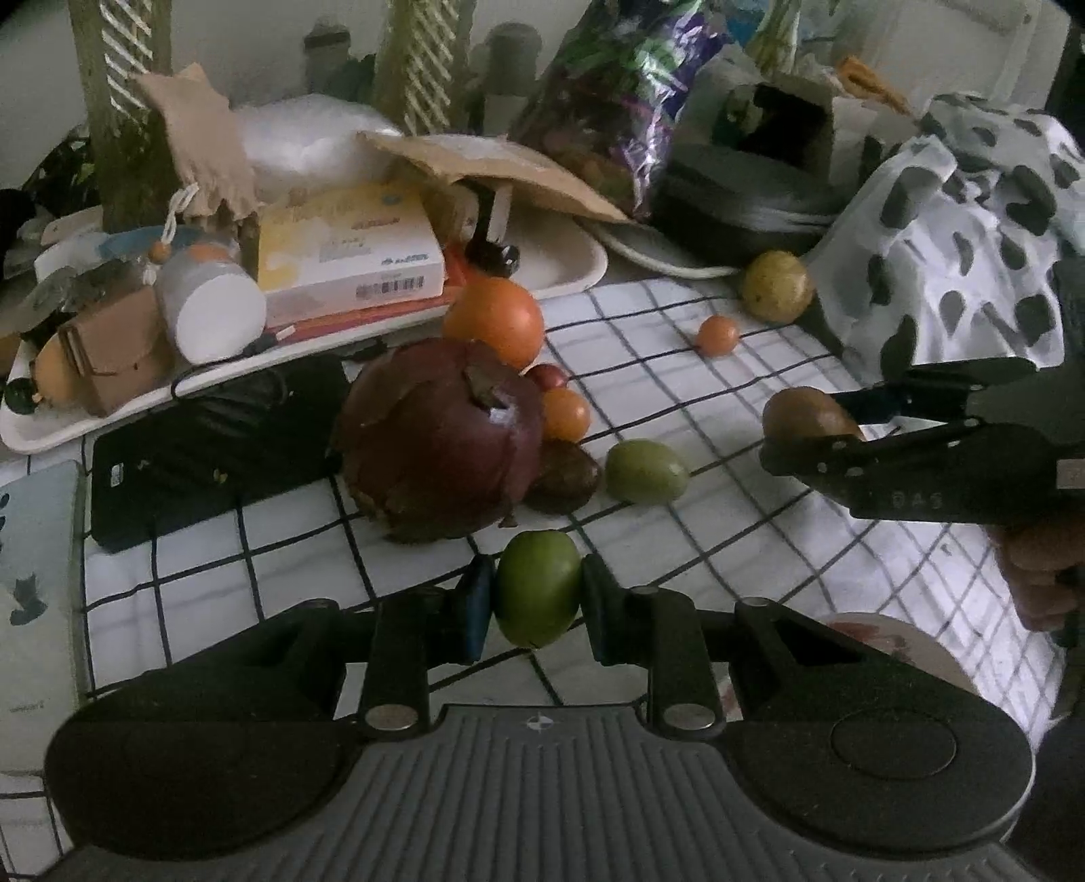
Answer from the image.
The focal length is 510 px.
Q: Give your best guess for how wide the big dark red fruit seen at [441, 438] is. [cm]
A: 8 cm
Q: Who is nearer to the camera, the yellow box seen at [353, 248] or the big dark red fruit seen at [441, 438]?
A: the big dark red fruit
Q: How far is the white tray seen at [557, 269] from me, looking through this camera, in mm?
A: 330 mm
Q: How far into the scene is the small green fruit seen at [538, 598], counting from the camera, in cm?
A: 14 cm
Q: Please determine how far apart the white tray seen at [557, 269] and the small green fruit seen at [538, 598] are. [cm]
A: 26 cm
